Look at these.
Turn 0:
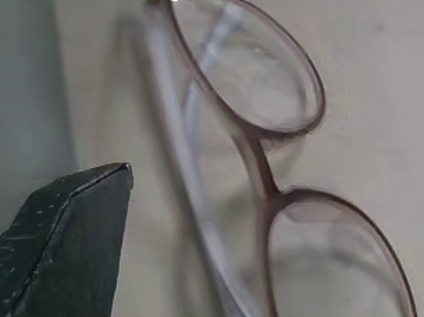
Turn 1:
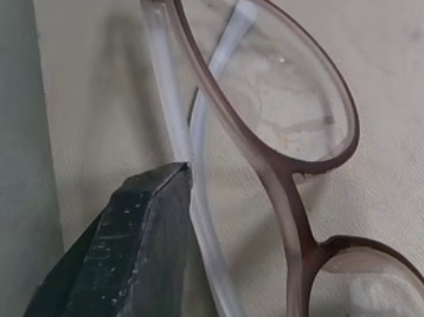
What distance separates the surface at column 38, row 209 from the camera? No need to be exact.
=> 94 millimeters
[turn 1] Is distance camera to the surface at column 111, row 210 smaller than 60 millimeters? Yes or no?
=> no
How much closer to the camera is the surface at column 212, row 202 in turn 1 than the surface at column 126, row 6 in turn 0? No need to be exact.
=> 41 millimeters
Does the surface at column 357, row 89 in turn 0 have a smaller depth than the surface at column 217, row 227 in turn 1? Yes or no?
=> no
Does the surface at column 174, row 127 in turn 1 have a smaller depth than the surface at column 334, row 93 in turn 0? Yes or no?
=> yes
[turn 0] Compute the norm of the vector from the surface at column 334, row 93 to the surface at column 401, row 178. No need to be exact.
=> 30 millimeters
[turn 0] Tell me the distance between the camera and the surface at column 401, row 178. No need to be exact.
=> 143 millimeters
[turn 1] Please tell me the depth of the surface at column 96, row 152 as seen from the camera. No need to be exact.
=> 120 millimeters
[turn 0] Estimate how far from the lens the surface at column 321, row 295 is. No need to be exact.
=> 132 millimeters
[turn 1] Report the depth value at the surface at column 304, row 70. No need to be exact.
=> 137 millimeters
